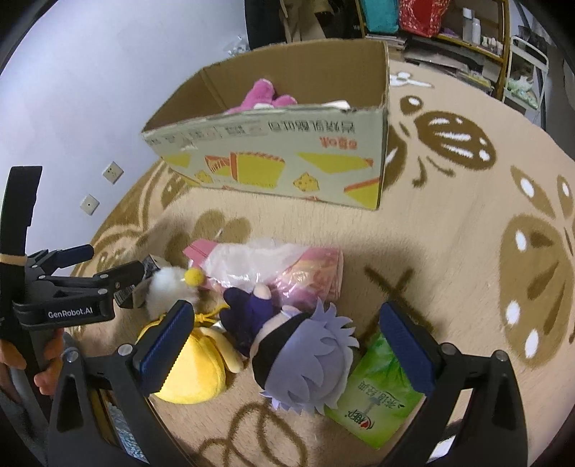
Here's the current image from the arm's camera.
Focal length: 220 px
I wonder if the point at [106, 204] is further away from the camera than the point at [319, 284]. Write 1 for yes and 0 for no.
1

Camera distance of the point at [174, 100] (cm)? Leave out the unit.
21.2

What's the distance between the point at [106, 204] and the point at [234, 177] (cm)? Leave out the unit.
108.3

